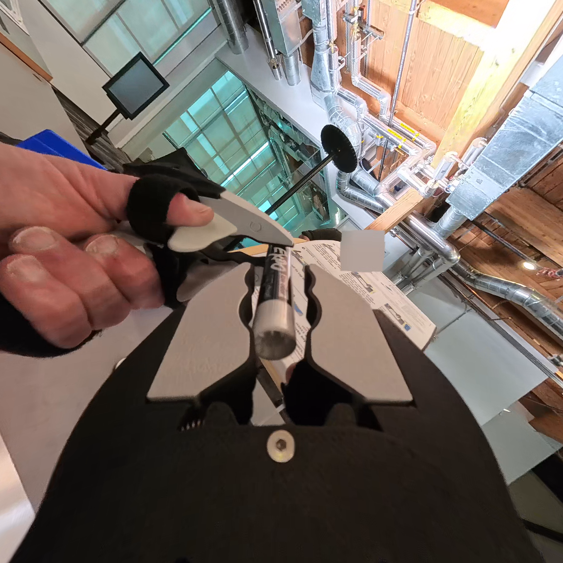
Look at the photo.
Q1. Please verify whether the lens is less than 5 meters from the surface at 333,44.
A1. yes

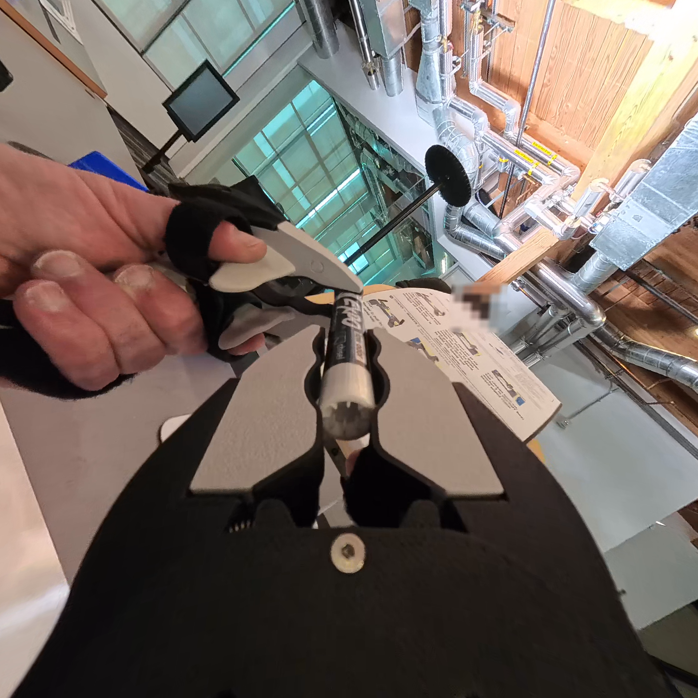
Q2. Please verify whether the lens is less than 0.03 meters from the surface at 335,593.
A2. no

